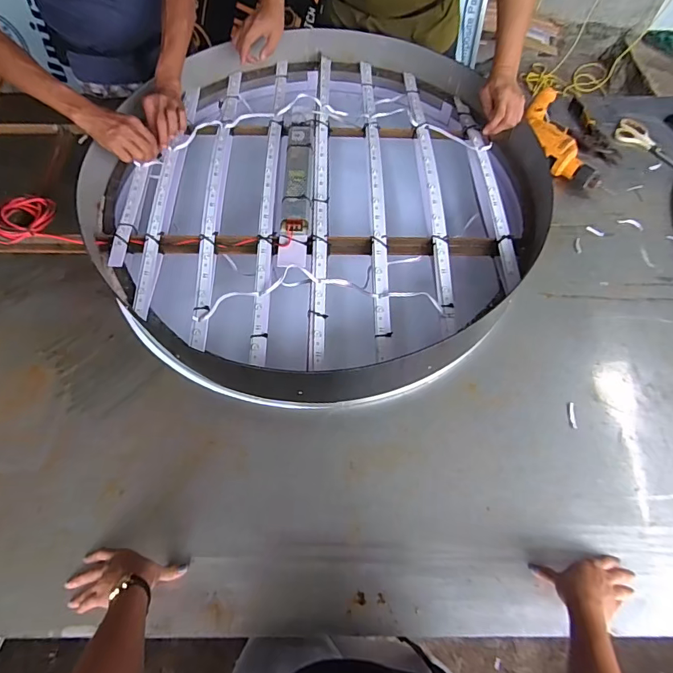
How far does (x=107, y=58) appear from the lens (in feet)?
3.581

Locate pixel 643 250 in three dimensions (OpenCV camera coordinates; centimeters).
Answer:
(69.6, -19.5, 100.1)

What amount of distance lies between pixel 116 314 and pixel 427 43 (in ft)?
3.294

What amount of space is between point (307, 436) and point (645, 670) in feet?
4.066

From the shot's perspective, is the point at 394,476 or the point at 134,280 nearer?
the point at 394,476

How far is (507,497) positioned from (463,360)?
0.804 feet

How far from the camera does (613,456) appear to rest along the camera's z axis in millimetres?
752

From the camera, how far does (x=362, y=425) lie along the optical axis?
2.477 ft

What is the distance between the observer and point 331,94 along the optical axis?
3.636ft

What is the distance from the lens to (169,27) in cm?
95.0

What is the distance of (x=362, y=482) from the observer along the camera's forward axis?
72.5 centimetres

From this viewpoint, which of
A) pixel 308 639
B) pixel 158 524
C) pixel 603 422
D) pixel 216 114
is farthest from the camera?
pixel 216 114

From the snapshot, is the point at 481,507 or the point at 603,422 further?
the point at 603,422

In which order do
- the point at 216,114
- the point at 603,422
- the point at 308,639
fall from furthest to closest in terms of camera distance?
the point at 216,114 → the point at 603,422 → the point at 308,639

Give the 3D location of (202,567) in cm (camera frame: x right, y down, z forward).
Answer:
(-20.5, 35.4, 67.6)

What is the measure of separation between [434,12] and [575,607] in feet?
4.102

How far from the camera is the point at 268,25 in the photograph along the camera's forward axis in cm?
100.5

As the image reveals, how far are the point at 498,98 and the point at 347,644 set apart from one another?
101.3 cm

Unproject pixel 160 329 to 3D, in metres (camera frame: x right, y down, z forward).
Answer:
(-0.312, -0.012, 0.780)

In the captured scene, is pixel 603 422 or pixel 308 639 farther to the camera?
pixel 603 422

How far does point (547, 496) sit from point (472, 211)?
578 millimetres

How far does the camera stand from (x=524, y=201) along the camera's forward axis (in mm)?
918

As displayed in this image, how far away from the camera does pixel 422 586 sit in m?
0.664
